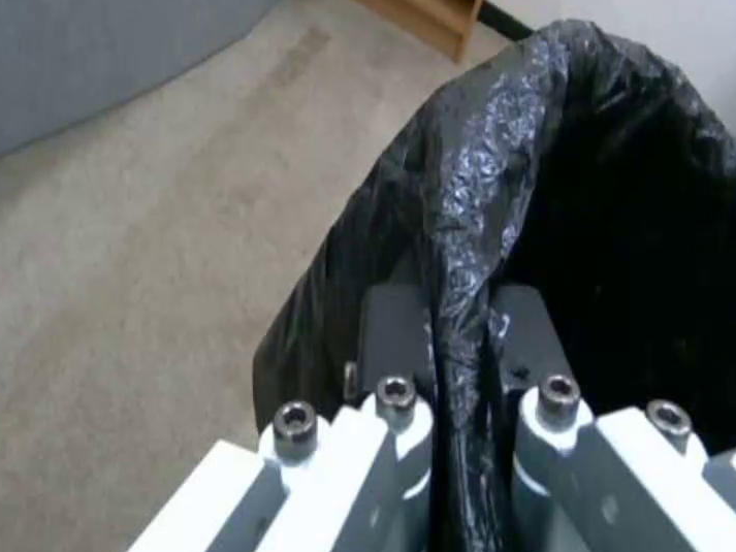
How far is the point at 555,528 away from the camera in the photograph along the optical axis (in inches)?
3.40

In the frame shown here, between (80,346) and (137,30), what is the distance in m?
0.356

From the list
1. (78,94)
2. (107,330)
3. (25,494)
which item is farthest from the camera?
(78,94)

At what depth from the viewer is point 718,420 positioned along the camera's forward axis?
234 millimetres

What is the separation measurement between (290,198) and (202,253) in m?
0.156

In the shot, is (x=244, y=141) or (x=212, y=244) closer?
(x=212, y=244)

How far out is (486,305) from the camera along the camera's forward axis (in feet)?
0.370

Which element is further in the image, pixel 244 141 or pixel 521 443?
pixel 244 141

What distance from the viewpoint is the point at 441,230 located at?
0.386 ft

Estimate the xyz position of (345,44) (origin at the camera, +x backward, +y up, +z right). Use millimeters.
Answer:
(-1074, 366, -44)

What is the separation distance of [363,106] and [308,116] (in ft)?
0.425

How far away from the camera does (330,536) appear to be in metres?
0.066

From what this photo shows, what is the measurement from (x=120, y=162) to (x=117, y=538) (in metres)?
0.381

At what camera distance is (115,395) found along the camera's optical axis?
0.490m

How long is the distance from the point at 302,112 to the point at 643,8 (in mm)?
1036

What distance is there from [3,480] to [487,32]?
1352mm

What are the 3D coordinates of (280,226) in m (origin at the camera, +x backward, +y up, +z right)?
(-0.702, 0.051, -0.117)

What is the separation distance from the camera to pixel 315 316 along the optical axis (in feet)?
0.540

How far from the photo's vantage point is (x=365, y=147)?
2.889ft

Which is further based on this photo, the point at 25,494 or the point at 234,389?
the point at 234,389

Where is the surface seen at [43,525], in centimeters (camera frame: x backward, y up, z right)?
(-41.0, -14.7, -25.2)

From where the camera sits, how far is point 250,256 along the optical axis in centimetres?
65.2

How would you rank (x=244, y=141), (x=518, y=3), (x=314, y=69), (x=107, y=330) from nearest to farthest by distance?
(x=107, y=330) < (x=244, y=141) < (x=314, y=69) < (x=518, y=3)
